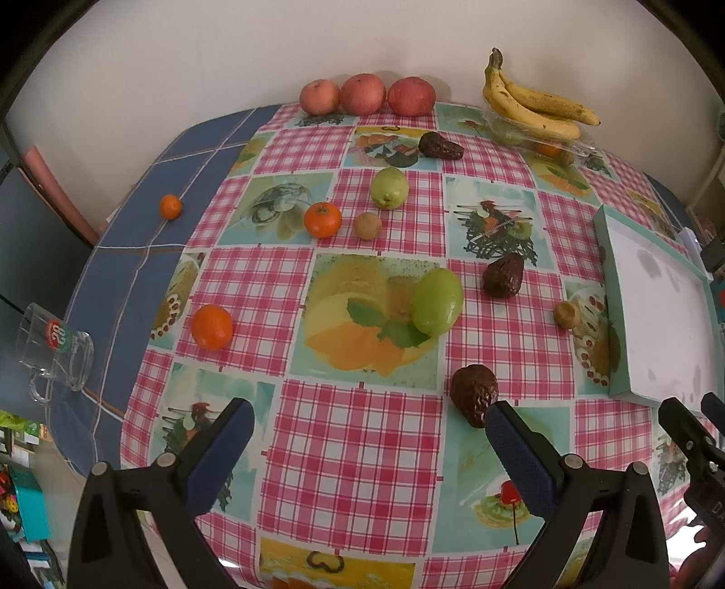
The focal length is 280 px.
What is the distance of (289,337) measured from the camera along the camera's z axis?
0.223m

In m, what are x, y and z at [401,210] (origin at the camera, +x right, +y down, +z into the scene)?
(0.036, -0.112, 0.272)

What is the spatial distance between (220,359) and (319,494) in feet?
0.457

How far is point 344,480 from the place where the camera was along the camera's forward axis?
6.81 inches

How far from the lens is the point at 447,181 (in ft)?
0.932

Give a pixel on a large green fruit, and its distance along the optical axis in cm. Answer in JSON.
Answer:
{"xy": [437, 300], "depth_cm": 19.5}

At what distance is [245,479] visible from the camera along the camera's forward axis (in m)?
0.173

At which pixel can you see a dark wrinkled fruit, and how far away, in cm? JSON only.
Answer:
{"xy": [474, 394], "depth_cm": 17.2}

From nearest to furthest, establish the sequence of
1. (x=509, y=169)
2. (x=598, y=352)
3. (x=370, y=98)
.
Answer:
(x=598, y=352) < (x=509, y=169) < (x=370, y=98)

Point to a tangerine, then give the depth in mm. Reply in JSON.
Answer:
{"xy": [322, 219], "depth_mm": 239}

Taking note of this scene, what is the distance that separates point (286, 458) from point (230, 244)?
0.222m

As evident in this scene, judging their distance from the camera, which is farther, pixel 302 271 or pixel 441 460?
pixel 302 271

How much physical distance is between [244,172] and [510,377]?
401 millimetres

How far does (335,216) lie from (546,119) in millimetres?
340

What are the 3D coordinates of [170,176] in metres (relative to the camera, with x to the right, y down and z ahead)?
(-0.353, -0.256, 0.359)

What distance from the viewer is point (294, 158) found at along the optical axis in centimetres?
32.0

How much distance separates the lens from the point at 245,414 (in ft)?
0.315

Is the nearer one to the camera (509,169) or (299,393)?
(299,393)

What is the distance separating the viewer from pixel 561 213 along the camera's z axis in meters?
0.262

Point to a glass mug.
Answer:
(52, 347)

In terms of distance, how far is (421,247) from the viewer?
0.827 ft
